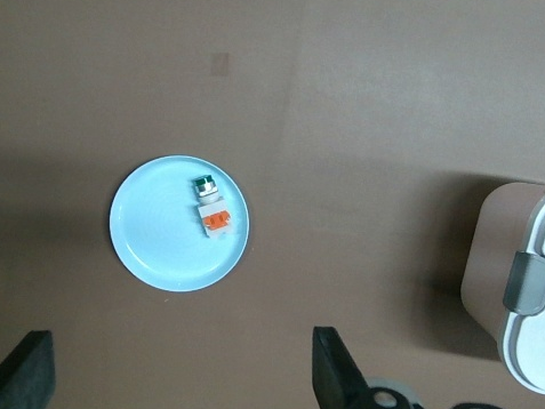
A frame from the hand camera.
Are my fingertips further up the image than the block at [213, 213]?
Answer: nope
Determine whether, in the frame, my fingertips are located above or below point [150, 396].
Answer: above
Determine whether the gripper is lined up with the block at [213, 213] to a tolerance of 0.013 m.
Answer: nope
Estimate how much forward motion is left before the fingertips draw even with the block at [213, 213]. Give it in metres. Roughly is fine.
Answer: 0.40
